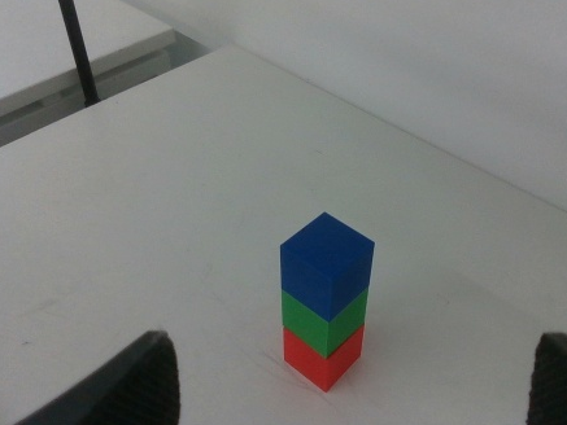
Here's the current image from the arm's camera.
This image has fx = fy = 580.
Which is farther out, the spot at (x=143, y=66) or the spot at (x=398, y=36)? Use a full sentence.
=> When the spot at (x=143, y=66) and the spot at (x=398, y=36) are compared by camera distance, the farther is the spot at (x=143, y=66).
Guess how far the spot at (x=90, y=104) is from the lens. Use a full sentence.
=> Looking through the camera, the spot at (x=90, y=104) is about 895 mm away.
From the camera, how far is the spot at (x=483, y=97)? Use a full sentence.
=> The distance between the camera and the spot at (x=483, y=97) comes out to 679 mm.
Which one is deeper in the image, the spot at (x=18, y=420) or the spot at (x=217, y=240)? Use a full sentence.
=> When the spot at (x=217, y=240) and the spot at (x=18, y=420) are compared by camera distance, the farther is the spot at (x=217, y=240).
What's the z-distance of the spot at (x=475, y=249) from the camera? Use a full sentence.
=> The spot at (x=475, y=249) appears at a camera distance of 632 mm.
